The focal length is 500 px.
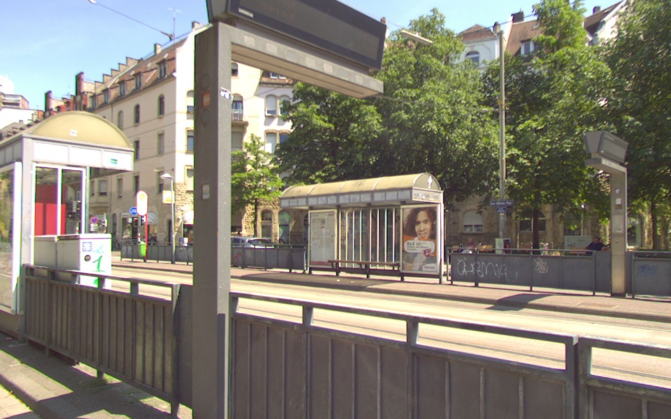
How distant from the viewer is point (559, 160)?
2367cm

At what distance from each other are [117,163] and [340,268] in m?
9.54

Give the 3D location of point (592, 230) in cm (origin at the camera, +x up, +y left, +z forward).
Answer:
(-160, -1975, 3763)

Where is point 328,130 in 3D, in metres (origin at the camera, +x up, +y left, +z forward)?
(4.82, 0.38, 31.48)

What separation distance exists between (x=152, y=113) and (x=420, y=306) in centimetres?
4338

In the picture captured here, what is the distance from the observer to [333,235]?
1592 centimetres

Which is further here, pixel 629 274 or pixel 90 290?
pixel 629 274

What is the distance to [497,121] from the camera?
2594 cm

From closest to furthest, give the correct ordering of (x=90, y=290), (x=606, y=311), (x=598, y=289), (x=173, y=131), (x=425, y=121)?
(x=90, y=290) → (x=606, y=311) → (x=598, y=289) → (x=425, y=121) → (x=173, y=131)

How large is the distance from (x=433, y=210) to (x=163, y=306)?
23.5ft

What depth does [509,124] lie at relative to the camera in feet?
91.6

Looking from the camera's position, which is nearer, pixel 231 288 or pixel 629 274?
pixel 629 274

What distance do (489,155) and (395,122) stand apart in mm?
4840

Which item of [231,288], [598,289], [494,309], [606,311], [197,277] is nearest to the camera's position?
[606,311]

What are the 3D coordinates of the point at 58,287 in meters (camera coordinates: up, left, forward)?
(-0.80, 2.90, 5.35)

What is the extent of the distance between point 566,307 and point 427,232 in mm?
4873

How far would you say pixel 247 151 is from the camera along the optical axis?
42.2 meters

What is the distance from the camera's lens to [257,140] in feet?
138

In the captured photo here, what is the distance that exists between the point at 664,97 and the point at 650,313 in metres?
14.8

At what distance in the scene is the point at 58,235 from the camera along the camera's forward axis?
5.64m

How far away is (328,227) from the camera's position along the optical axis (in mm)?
16233

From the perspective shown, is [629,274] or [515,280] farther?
[515,280]

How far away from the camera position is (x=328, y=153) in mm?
30952
